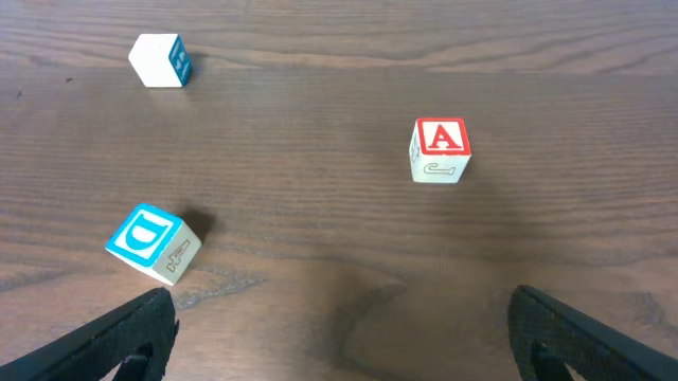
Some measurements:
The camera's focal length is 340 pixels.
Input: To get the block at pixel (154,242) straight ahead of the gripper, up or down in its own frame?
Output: down
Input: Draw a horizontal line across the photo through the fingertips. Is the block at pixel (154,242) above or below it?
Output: above
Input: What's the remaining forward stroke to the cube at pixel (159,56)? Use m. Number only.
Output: 0.197
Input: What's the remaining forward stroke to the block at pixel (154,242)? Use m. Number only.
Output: 0.074
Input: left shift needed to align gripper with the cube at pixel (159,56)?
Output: yes
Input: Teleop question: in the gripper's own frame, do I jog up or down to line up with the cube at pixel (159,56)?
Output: up
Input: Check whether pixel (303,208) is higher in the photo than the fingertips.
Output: yes
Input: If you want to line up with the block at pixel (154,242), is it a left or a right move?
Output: left
